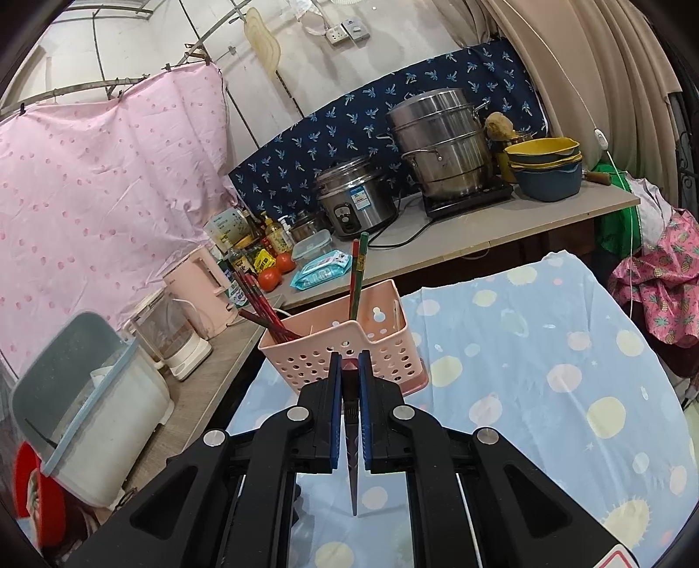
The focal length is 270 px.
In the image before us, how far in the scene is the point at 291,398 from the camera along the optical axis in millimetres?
430

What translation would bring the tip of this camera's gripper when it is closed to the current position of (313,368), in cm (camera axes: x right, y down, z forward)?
(-4.8, 5.7, 19.9)

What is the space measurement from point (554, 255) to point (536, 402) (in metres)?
0.35

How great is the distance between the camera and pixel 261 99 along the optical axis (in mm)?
1019

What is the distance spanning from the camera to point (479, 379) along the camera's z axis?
1.023 ft

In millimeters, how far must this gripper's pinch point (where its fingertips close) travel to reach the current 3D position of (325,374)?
214

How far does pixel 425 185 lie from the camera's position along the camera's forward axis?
2.469 ft

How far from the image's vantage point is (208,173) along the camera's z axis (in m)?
1.01

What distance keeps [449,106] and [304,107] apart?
29.78 inches

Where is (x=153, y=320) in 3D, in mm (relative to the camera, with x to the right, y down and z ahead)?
(-532, 71, 583)

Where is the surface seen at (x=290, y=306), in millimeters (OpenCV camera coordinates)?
(-170, 37, 745)

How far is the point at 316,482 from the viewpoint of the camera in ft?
0.92

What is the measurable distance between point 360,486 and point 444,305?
33.5 cm

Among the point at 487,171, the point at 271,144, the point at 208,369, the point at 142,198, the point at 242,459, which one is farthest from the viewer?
the point at 271,144

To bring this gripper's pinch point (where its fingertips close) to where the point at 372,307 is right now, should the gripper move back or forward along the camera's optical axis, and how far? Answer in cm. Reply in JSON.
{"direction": "forward", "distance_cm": 22.7}

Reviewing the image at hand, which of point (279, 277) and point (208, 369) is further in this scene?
point (279, 277)

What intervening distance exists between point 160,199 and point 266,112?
0.66 m

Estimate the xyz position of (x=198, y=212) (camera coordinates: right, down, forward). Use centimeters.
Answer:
(-67.4, -35.7, 101.7)

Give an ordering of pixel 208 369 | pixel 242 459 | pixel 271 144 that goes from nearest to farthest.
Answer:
1. pixel 242 459
2. pixel 208 369
3. pixel 271 144

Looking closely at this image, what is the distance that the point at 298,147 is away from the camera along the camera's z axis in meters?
1.04

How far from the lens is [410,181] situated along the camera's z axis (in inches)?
42.82

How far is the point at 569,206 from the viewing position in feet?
1.60

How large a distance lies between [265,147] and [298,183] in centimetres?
23.9

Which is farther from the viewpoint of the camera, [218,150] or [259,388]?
[218,150]

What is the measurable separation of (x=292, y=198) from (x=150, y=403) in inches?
41.71

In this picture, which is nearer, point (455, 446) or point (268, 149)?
point (455, 446)

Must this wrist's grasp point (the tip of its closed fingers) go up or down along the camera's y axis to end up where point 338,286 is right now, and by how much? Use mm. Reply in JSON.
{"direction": "up", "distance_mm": 53}
